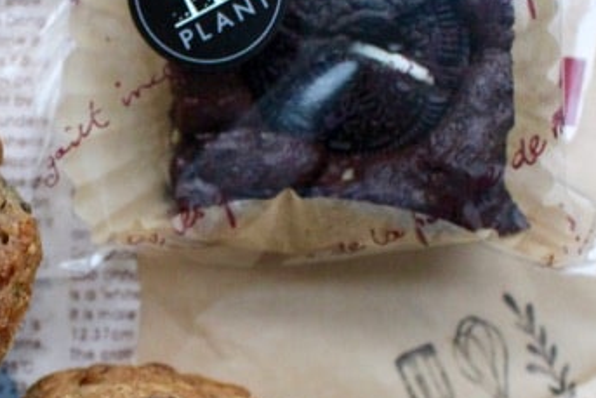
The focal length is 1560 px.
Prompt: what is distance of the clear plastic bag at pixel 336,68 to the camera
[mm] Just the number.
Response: 292

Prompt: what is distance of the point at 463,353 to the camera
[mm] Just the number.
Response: 327

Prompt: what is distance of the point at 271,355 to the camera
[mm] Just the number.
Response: 327

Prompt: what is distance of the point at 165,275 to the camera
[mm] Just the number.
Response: 326

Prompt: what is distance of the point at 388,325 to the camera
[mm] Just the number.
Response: 327

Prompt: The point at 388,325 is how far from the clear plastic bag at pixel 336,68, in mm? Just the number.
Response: 62

